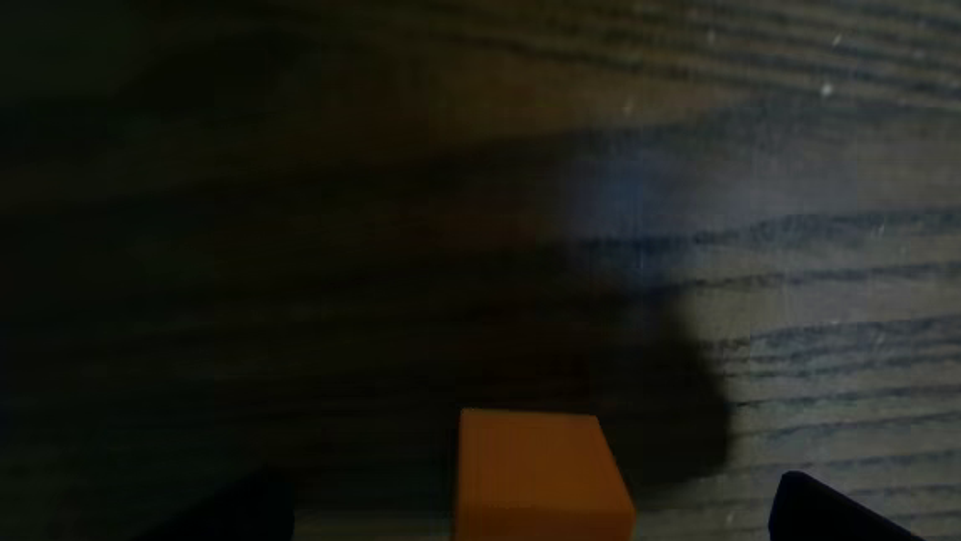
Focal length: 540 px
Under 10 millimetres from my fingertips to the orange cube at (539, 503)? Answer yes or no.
No.
